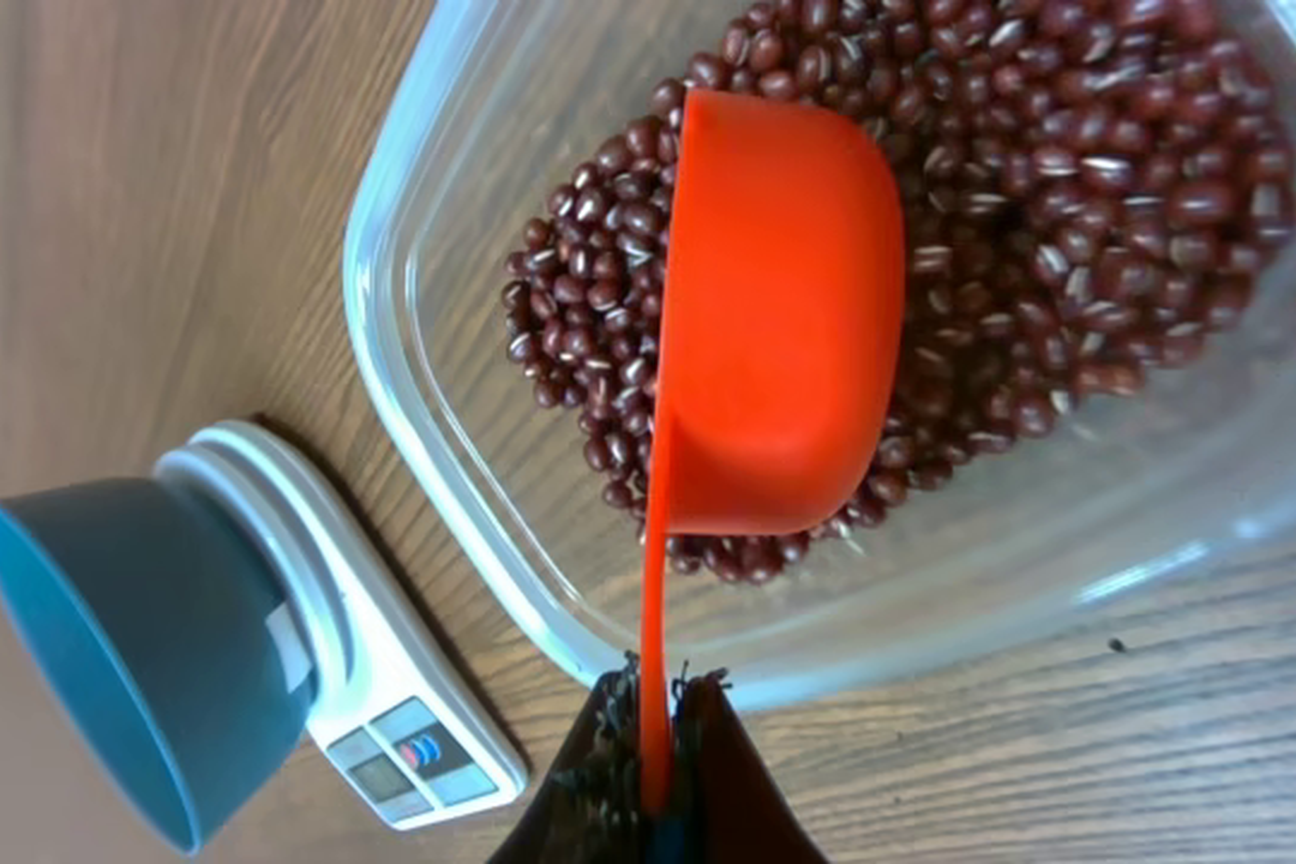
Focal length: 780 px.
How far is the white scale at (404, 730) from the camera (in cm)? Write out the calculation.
True size: about 21.3 cm
Edges: (199, 435), (463, 815)
Apparent size = sqrt((463 - 199)^2 + (815 - 435)^2) = 463 px
Distance from the camera = focal length * true size / apparent size = 780 * 21.3 / 463 = 35.9 cm
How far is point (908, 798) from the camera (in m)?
0.217
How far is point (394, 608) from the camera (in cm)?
32.9
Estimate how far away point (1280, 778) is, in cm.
15.6
